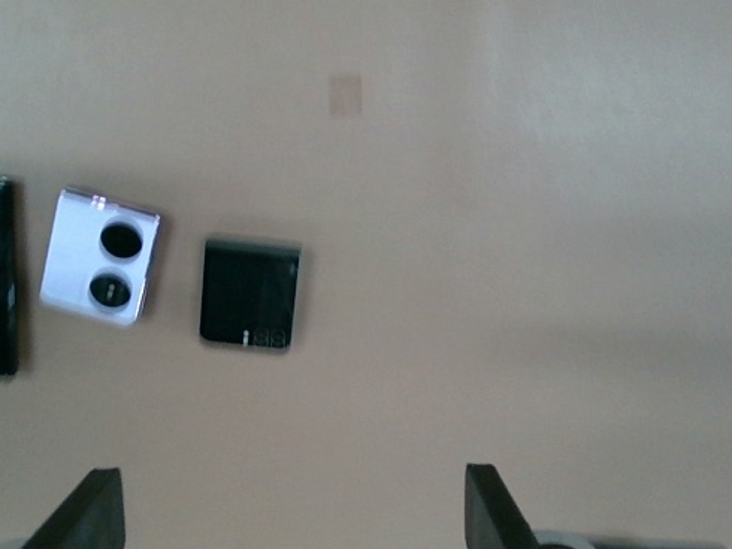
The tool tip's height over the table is 0.289m.
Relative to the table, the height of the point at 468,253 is 0.000m.
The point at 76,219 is 0.016m above the table.
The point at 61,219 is 0.016m above the table.
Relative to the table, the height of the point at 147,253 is 0.016m.
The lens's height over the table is 0.436m.
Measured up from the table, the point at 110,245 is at 0.017m.
